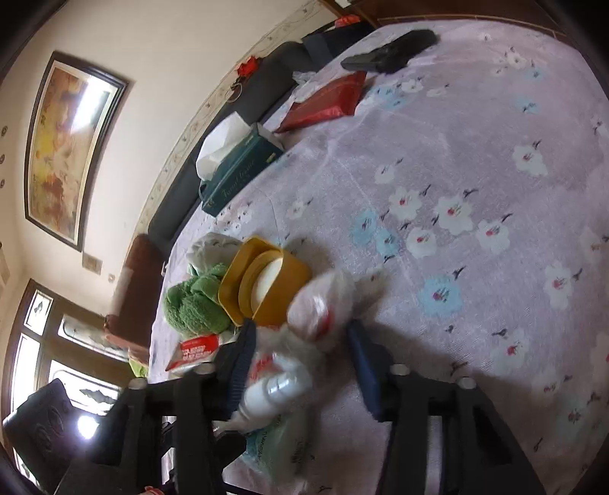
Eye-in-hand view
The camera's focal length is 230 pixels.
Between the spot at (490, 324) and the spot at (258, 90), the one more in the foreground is the spot at (490, 324).
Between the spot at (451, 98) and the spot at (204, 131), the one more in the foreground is the spot at (451, 98).
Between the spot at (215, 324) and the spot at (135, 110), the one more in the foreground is the spot at (215, 324).
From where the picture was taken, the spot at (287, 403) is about 10 cm away.
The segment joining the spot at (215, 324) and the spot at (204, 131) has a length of 161 cm.
